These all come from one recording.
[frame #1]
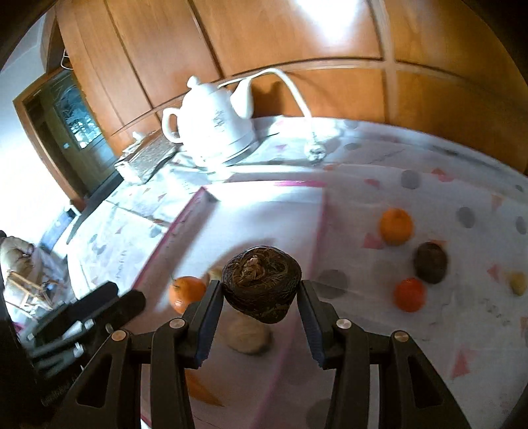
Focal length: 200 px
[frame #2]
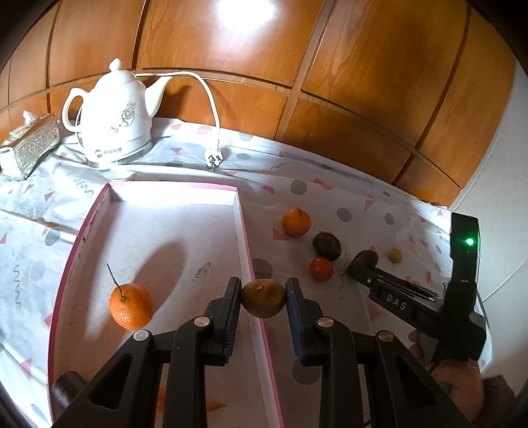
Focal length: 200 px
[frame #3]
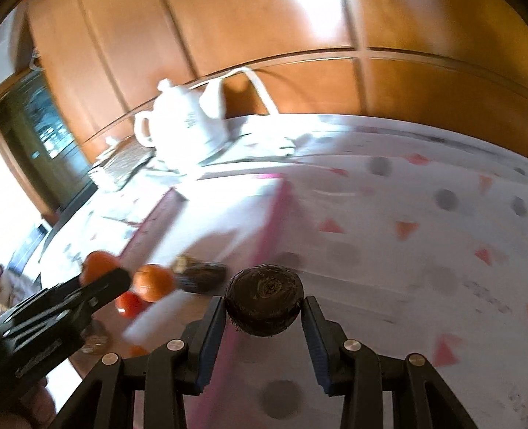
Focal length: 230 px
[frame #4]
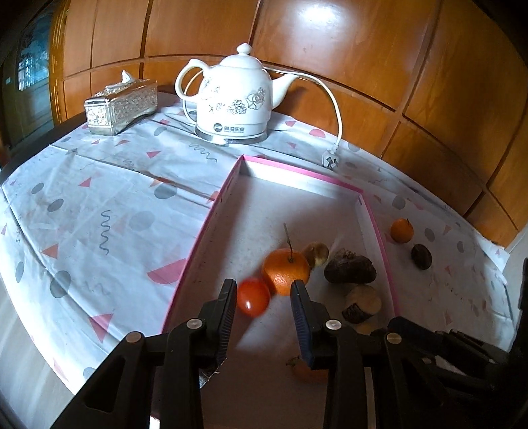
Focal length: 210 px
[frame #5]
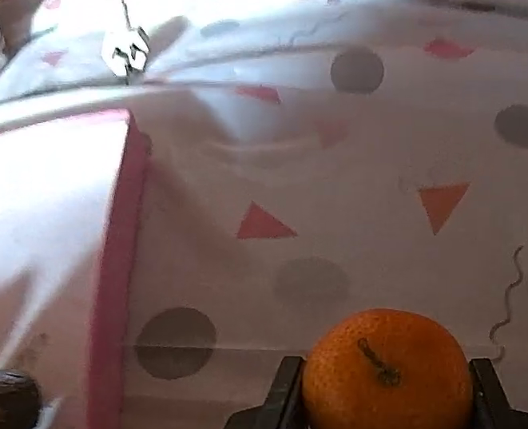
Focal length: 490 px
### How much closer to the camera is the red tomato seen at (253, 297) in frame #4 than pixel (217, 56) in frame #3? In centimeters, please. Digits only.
27.7

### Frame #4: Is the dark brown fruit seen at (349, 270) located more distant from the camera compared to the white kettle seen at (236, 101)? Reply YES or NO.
NO

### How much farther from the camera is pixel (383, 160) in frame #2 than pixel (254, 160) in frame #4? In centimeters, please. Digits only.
19.2

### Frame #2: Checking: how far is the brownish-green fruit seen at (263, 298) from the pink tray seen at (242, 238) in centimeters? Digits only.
12.9

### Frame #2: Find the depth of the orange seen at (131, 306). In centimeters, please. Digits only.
12.5

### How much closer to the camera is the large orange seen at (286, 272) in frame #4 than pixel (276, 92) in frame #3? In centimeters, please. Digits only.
28.1

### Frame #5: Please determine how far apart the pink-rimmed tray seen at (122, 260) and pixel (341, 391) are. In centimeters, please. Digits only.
11.9

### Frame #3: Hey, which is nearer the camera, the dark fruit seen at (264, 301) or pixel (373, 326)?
dark fruit seen at (264, 301)

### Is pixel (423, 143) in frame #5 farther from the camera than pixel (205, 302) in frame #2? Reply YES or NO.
YES

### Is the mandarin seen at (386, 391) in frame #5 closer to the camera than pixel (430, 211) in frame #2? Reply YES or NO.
YES

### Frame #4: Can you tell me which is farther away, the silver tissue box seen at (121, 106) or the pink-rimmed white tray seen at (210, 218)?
silver tissue box

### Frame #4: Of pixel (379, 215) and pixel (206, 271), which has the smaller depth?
pixel (206, 271)

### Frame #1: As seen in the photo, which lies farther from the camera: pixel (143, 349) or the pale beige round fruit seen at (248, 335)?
pale beige round fruit seen at (248, 335)

